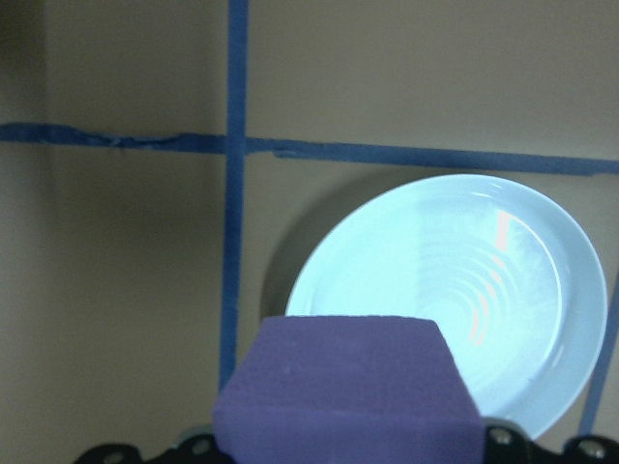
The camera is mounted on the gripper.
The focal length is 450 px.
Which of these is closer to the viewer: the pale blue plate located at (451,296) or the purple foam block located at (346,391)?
purple foam block
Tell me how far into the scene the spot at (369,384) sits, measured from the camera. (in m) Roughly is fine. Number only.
0.11
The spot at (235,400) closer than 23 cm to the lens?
yep
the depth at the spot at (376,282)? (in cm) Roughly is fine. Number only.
26
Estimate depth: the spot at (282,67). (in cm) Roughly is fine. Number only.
23
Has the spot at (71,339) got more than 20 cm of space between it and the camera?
yep
